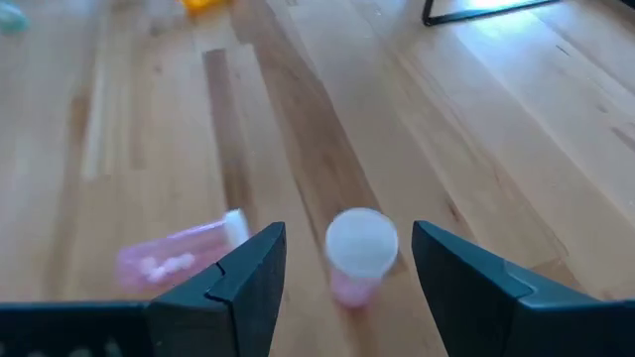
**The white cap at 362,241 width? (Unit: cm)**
Around 2.7 centimetres

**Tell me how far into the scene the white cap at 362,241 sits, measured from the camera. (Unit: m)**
Around 0.122 metres

